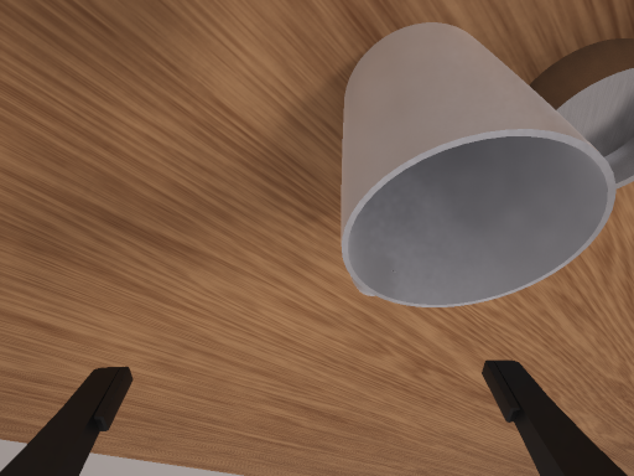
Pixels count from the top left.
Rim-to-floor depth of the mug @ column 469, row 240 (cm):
8.9 centimetres
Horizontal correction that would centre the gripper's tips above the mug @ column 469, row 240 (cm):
5.5 centimetres
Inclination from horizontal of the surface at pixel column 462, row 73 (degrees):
85 degrees
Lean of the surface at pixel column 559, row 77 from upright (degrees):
0 degrees
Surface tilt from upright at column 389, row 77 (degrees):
5 degrees
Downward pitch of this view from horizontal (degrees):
41 degrees
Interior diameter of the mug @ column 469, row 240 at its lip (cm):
8.1 centimetres
